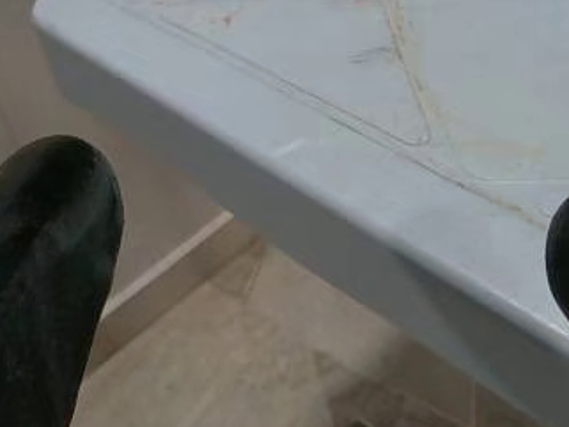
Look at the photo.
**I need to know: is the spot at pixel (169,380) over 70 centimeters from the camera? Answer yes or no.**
Yes.

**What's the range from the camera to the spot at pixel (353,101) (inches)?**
9.3 inches.

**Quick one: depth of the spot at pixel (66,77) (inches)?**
12.2 inches.

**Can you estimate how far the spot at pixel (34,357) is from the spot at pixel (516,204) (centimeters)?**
15.1 centimeters.

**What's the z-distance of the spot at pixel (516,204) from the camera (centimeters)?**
19.6 centimeters.

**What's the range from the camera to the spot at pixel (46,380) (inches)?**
3.1 inches.

